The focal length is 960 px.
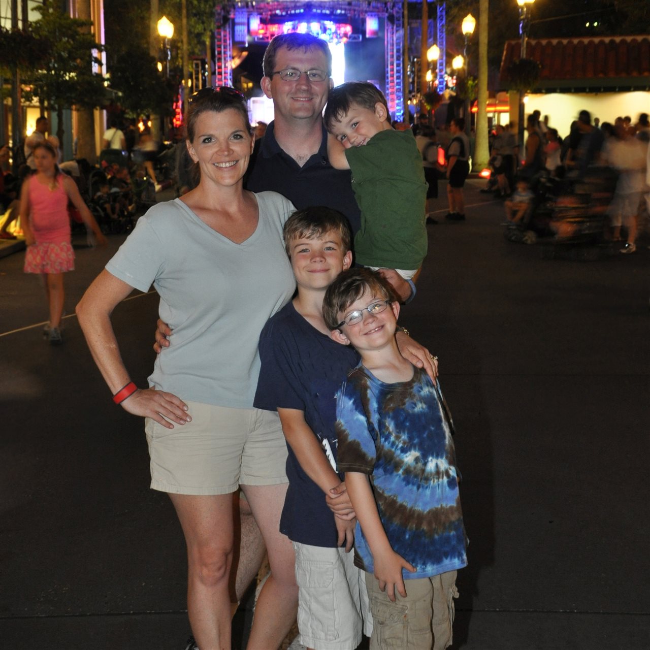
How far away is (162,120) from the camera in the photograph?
132 ft

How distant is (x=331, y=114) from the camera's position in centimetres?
367

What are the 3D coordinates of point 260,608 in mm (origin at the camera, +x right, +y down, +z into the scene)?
(-227, 993, 3355)

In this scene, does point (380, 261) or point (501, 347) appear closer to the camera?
point (380, 261)

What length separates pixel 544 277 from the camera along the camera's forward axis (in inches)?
512

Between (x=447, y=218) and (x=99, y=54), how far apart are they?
17917mm

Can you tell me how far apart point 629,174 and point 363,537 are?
43.5ft

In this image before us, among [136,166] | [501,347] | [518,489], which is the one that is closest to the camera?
[518,489]

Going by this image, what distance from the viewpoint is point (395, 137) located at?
3.38 meters

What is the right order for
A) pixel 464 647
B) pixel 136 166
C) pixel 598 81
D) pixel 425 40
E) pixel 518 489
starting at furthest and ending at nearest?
pixel 425 40, pixel 598 81, pixel 136 166, pixel 518 489, pixel 464 647

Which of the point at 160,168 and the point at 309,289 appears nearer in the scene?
the point at 309,289

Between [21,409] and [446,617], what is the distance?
16.2ft

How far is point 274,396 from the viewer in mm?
3076

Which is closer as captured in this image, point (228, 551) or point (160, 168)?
point (228, 551)

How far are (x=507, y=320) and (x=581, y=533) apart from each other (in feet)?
17.6

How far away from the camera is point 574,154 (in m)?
17.6

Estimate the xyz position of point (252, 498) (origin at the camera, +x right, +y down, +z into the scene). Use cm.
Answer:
(-26, 61, 338)

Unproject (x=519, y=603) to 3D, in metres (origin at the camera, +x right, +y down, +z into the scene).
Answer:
(0.85, 1.22, 4.18)

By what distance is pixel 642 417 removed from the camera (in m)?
6.73

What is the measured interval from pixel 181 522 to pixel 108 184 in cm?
1628

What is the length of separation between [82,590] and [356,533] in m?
1.89

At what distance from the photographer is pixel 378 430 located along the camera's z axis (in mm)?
2828

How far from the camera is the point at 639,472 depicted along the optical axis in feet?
18.7
